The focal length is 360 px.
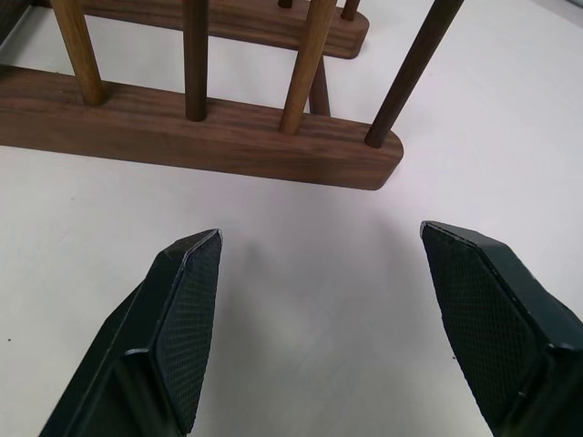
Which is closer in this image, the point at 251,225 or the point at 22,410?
the point at 22,410

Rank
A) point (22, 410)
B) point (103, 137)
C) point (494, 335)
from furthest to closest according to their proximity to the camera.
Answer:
point (103, 137)
point (22, 410)
point (494, 335)

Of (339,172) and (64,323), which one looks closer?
(64,323)

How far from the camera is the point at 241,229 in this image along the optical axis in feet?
0.464

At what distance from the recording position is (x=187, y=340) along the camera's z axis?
0.070 meters

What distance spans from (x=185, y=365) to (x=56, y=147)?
113 millimetres

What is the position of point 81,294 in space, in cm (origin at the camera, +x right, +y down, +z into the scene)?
(-6.5, 2.4, 11.4)

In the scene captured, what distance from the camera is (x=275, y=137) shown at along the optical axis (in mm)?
143

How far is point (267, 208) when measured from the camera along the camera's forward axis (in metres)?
0.150

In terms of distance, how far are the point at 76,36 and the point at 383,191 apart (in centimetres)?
13.2

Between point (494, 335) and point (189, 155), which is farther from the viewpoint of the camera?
point (189, 155)

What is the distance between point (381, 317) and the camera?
0.131 metres

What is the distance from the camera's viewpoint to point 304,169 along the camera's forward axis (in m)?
0.152

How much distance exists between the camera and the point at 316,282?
0.135 metres

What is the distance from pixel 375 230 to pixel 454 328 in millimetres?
73

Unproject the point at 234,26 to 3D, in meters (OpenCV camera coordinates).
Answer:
(-0.030, -0.109, 0.203)

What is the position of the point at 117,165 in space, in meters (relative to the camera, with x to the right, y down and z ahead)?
(-0.068, -0.022, 0.145)

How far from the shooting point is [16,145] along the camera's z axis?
5.37 inches

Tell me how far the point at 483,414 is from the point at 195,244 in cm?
7.0

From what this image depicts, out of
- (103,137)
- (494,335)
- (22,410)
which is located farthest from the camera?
(103,137)

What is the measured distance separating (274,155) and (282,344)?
7.2 cm

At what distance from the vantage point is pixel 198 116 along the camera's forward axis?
137mm

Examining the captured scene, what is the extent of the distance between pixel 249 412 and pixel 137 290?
60 millimetres
